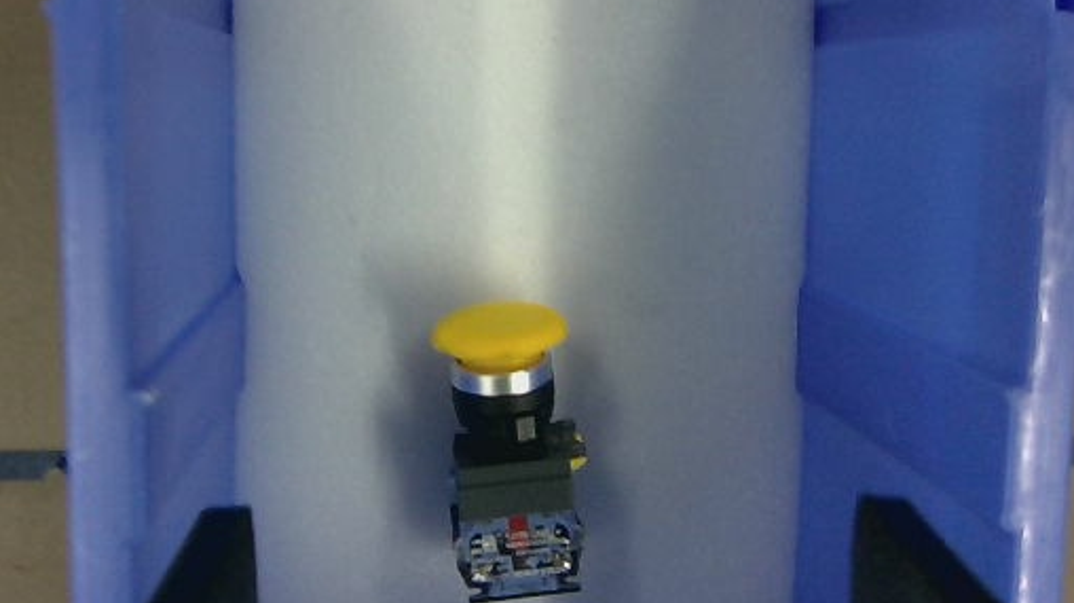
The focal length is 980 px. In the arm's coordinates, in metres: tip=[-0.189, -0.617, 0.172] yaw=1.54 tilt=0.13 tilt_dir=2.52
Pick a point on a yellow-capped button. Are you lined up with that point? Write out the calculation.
Yellow-capped button: pixel (487, 337)
Going straight down, the gripper lands at: (490, 376)
Error right in the picture ~ 0.000 m
Error up in the picture ~ 0.010 m
Picture right, in the arm's axes = (cos(yaw), sin(yaw)) = (cos(1.54), sin(1.54)) = (0.031, 1.000)
Picture up, in the arm's axes = (-sin(yaw), cos(yaw)) = (-1.000, 0.031)
Move = error right * picture right + error up * picture up = 0.000 * (0.031, 1.000) + 0.010 * (-1.000, 0.031) = (-0.010, 0.000) m
Target = tip + move = (-0.189, -0.617) + (-0.010, 0.000) = (-0.199, -0.617) m
Length of the move = sqrt((-0.010)**2 + 0.000**2) = 0.010 m
Lined up (within 0.02 m)? 0.010 < 0.02, so yes
